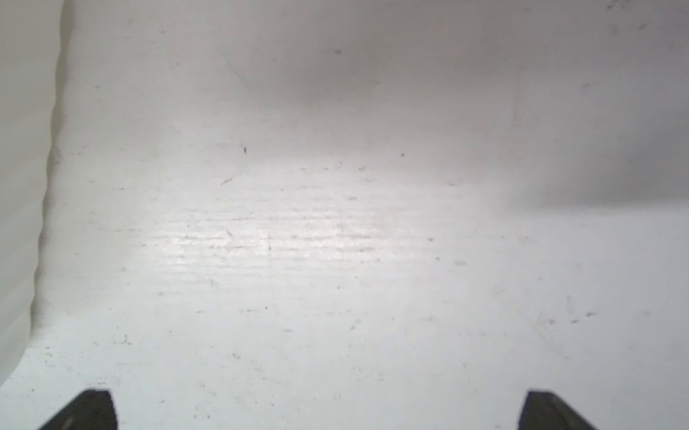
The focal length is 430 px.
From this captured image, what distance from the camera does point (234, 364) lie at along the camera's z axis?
0.566ft

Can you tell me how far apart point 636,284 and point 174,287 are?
15.5cm

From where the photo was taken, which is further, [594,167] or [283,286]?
[283,286]

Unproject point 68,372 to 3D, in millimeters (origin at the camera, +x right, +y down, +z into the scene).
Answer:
(-119, 63, 181)

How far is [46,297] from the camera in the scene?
0.17 m

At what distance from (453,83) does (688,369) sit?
12.1 cm

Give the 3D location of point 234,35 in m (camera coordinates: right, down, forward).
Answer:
(-0.033, -0.050, 0.120)

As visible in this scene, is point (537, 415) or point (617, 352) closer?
point (537, 415)

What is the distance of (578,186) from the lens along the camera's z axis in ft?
0.44

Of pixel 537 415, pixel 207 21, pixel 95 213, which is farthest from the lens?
pixel 95 213

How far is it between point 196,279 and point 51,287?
6.2 cm

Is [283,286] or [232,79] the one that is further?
[283,286]

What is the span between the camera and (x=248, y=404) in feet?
0.59

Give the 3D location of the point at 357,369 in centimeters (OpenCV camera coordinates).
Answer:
(0.4, 5.3, 16.8)

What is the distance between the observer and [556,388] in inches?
6.50

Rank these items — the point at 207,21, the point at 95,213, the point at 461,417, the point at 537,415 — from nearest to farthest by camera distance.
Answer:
1. the point at 537,415
2. the point at 207,21
3. the point at 95,213
4. the point at 461,417

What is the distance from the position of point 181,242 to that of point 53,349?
8.2cm

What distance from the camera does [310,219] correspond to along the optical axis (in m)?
0.14

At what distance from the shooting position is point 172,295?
6.32 inches

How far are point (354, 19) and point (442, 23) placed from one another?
24 mm

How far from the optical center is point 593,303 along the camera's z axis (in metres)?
0.15

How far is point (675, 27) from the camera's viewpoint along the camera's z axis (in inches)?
4.53

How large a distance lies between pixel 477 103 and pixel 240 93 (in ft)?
0.23
